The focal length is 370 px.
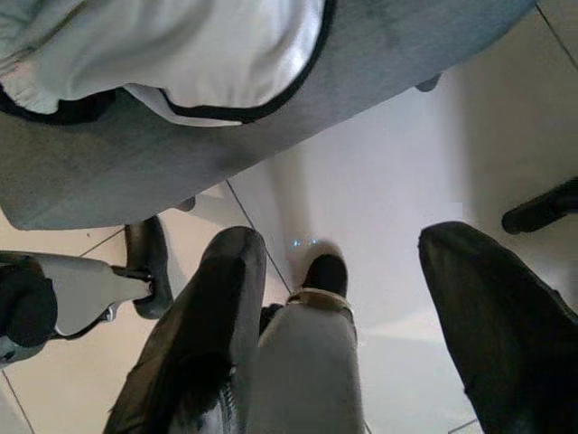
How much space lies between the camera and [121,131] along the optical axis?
10.30 inches

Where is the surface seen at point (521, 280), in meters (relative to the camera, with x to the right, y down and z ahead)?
(0.044, 0.013, 0.070)

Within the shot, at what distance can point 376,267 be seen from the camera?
61.3 centimetres

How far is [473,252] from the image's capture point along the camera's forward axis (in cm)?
7.8

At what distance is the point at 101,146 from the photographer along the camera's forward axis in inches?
10.55

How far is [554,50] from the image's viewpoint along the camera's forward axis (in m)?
0.559

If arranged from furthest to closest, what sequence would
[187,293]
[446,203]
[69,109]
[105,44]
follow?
1. [446,203]
2. [69,109]
3. [105,44]
4. [187,293]

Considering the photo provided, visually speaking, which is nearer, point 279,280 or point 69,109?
point 69,109

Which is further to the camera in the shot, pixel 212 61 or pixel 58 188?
pixel 58 188

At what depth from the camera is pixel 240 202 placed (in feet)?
2.110

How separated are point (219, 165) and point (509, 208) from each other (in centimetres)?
49.1

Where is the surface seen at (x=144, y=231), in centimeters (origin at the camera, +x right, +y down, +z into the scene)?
(-26.5, 3.2, 66.7)

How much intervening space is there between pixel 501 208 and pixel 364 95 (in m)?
0.415

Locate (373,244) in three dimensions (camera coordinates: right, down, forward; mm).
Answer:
(141, 51, 614)

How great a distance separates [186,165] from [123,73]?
0.341ft

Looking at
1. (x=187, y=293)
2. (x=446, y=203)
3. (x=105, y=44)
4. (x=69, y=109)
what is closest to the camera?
(x=187, y=293)

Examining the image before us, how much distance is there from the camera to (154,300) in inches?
25.86

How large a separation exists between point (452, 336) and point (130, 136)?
0.247 metres

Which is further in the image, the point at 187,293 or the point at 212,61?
the point at 212,61

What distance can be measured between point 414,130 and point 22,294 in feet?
1.807

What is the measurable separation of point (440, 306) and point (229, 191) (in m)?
0.574

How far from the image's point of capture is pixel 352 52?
9.24 inches

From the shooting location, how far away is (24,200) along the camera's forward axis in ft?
0.968
